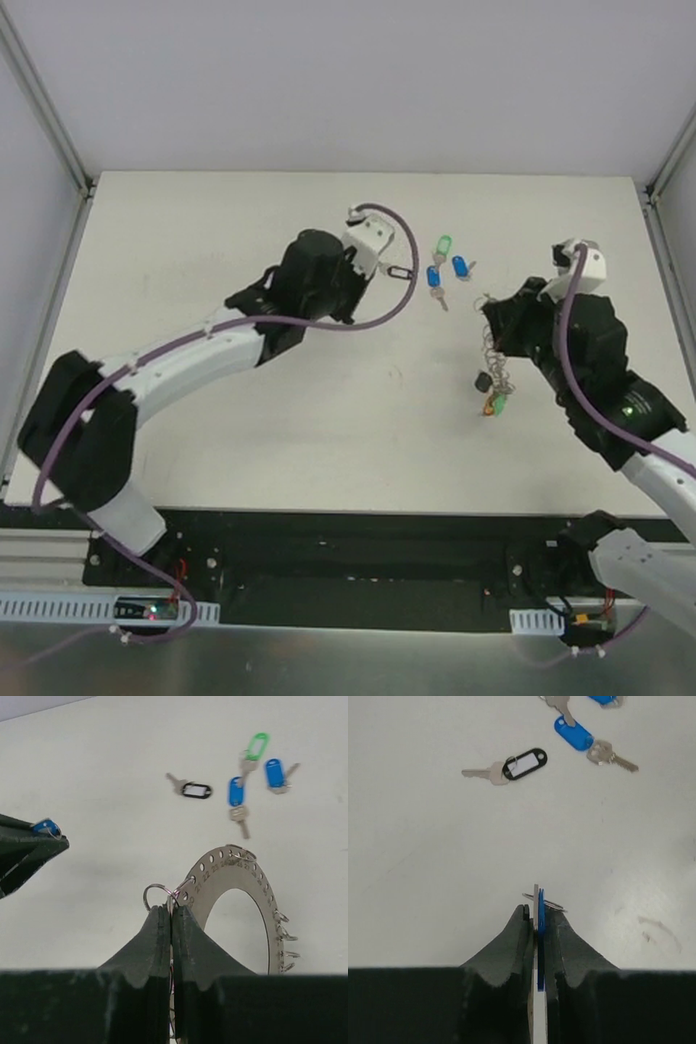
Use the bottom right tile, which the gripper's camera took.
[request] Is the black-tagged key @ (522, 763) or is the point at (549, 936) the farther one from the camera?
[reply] Farther: the black-tagged key @ (522, 763)
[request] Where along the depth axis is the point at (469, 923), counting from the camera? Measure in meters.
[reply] Roughly 0.312 m.
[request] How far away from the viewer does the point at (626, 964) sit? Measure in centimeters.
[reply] Maybe 27.4 cm.
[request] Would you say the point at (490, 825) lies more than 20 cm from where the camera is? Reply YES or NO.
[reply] YES.
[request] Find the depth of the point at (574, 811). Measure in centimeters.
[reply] Somewhere near 30.8 cm.
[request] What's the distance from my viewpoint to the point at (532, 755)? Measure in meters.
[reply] About 0.324 m from the camera.
